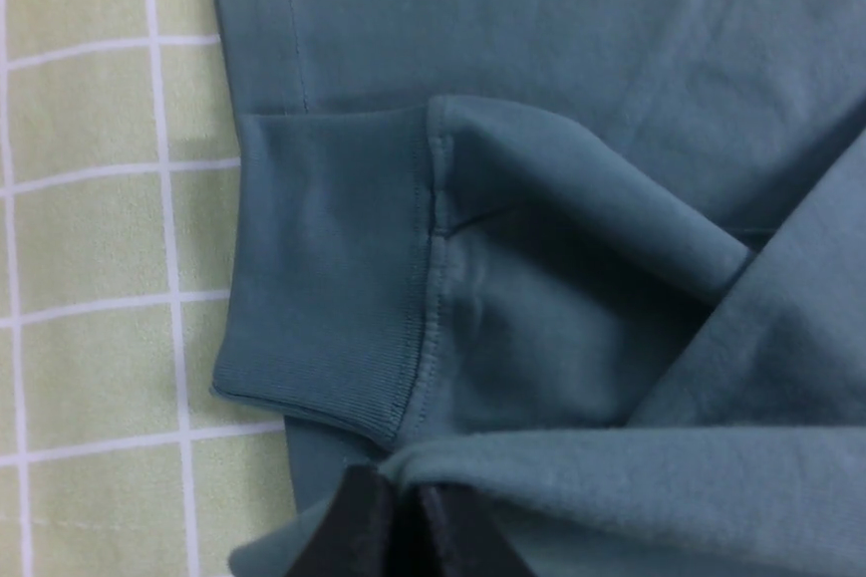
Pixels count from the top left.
Before I do anything, I need to know how wide the ribbed cuff at x=324, y=332 is.
approximately 55 millimeters

distance from camera to the ribbed cuff at x=324, y=332?
approximately 254 millimeters

how long is the ribbed cuff at x=324, y=332
approximately 89 millimeters

